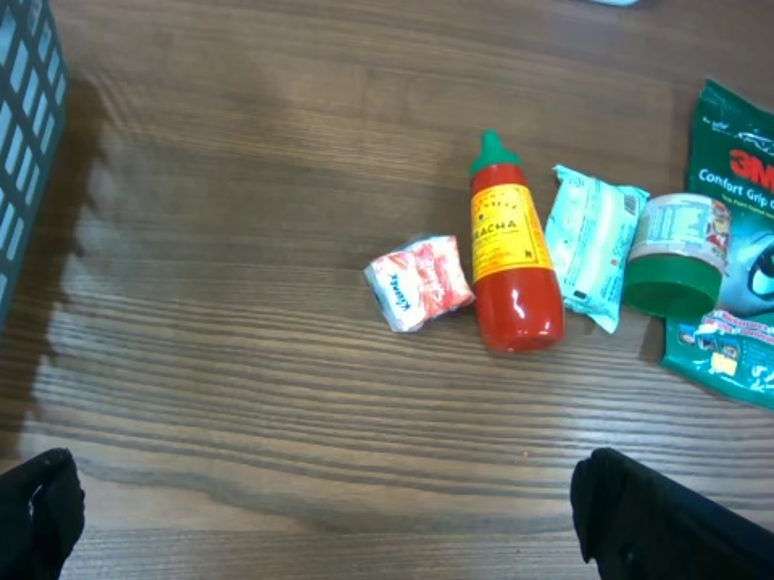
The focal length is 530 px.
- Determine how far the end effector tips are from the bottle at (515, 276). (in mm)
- 306 mm.
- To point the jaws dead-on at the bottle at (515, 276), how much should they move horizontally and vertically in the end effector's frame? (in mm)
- 127 mm right and 81 mm down.
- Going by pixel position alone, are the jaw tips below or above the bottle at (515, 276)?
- Below.
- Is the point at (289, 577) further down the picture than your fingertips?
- Yes.
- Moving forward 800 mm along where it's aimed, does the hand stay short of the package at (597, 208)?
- No.
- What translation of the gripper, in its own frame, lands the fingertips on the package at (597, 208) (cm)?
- 21.5 cm right, 5.5 cm down and 34.4 cm forward.
